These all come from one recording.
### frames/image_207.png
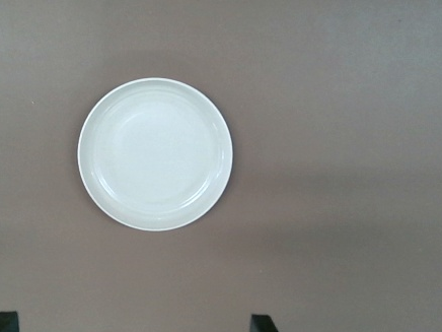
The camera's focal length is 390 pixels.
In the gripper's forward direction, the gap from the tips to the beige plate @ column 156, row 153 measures 14.5 inches.
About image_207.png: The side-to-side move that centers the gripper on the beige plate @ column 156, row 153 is 0.2 inches right.
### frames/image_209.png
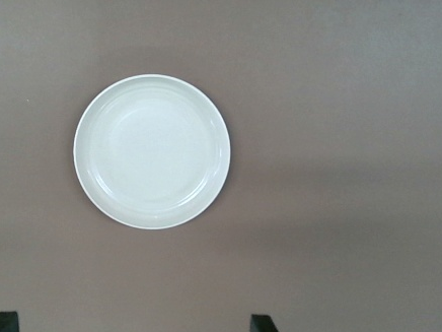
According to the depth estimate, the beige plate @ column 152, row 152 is 20.3 inches from the camera.
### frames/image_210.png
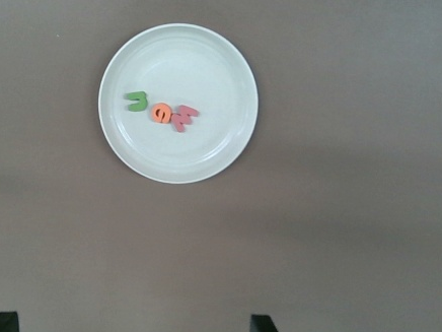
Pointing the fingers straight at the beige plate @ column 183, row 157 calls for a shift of 1.6 inches right and 1.8 inches up.
